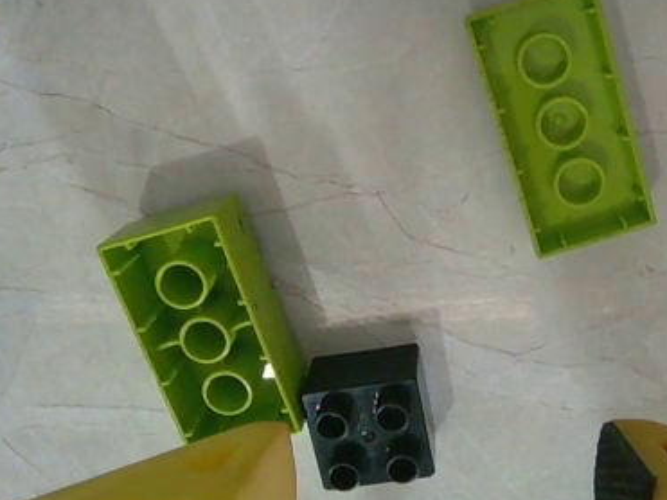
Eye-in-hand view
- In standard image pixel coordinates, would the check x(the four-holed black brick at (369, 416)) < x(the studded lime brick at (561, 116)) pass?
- Yes.
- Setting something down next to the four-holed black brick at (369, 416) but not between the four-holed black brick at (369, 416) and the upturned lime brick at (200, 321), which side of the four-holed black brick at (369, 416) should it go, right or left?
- Right.
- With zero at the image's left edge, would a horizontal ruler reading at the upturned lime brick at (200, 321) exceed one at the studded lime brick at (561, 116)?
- No.
